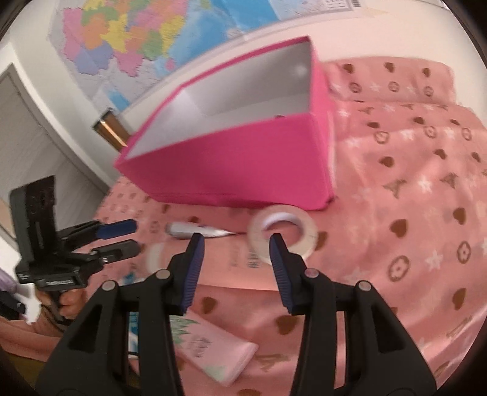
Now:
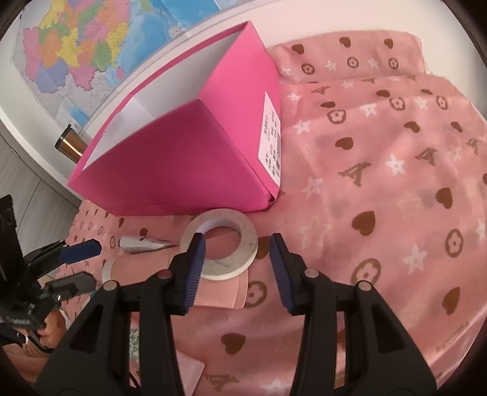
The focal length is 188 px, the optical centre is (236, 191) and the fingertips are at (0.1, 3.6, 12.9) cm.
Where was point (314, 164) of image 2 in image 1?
[363, 176]
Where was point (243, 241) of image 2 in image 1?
[306, 234]
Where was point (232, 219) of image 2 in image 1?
[296, 215]
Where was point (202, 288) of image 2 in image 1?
[261, 274]
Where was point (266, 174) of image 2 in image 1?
[330, 180]
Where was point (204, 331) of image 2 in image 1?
[260, 313]
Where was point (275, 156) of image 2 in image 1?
[334, 165]
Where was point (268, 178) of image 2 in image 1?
[330, 184]
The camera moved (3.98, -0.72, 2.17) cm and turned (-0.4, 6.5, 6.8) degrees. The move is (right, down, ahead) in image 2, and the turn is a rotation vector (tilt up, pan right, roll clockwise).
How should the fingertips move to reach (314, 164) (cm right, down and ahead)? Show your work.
In image 1: (363, 176)
Lens distortion: too large to triangulate
Depth ≈ 14.7 cm
Right of the camera ≈ 6.6 cm
Down from the camera ≈ -2.2 cm
From the fingertips = (right, down, depth) − fingertips = (6.6, -2.2, 14.7) − (0.1, 3.6, 12.9) = (6.5, -5.8, 1.8) cm
Between the fingers? no
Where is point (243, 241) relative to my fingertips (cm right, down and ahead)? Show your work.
In image 1: (306, 234)
Lens distortion: too large to triangulate
Depth ≈ 13.1 cm
Right of the camera = (x − centre x) × depth / focal length = (243 − 236) × 13.1 / 188 = 0.5 cm
Down from the camera = (y − centre y) × depth / focal length = (241 − 191) × 13.1 / 188 = 3.5 cm
From the fingertips = (right, down, depth) − fingertips = (0.5, 3.5, 13.1) − (0.1, 3.6, 12.9) = (0.4, -0.1, 0.2) cm
Between the fingers? yes
